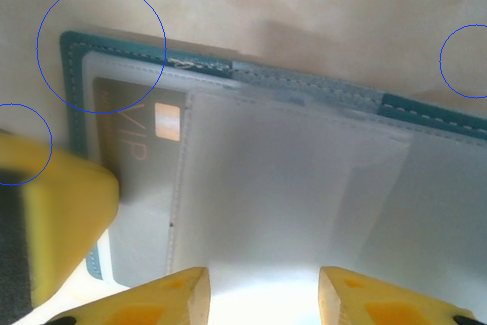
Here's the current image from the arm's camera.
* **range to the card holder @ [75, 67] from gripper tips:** 0.092 m
